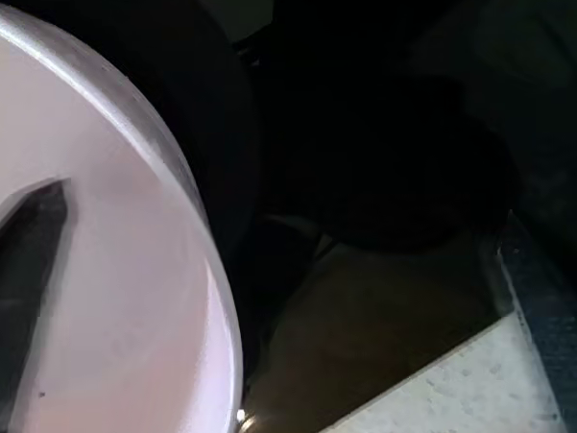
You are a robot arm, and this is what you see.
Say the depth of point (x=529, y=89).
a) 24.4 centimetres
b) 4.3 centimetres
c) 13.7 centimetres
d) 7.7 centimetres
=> c
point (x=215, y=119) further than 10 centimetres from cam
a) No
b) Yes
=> b
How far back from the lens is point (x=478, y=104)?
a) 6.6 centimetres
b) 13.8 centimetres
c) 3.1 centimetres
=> b
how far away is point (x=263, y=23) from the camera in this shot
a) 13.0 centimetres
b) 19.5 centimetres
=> a
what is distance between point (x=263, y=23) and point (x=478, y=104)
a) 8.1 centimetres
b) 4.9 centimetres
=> b
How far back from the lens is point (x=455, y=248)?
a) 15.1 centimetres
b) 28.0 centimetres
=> a
